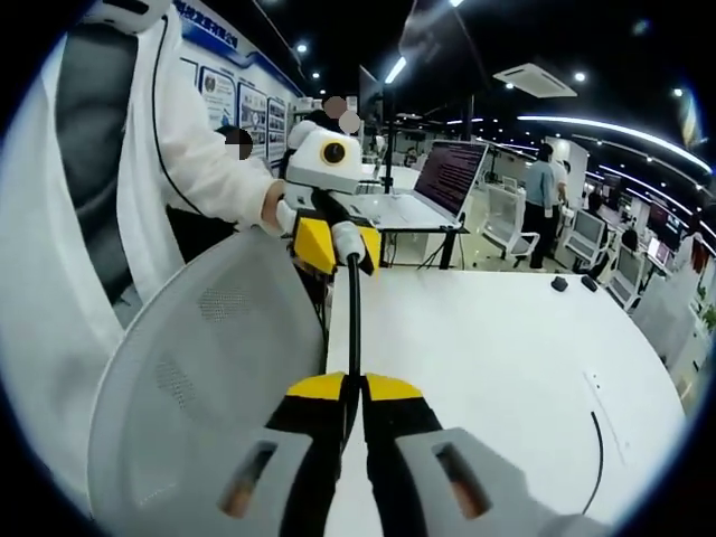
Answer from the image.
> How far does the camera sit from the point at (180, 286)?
17.6 centimetres.
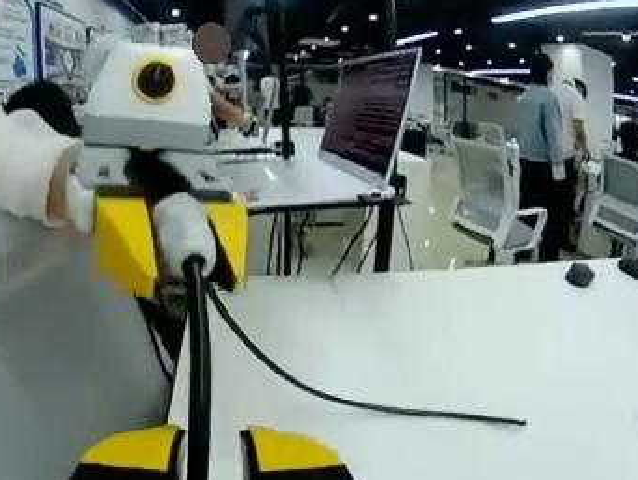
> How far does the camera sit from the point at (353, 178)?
73.4 centimetres.
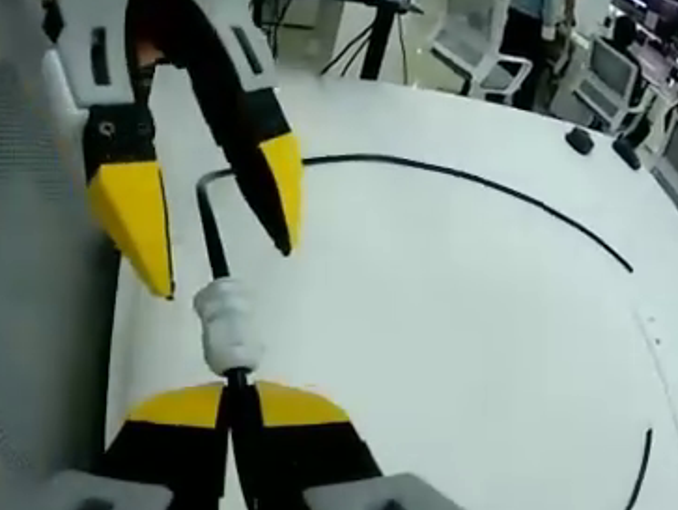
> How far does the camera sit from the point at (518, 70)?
189.5 centimetres.
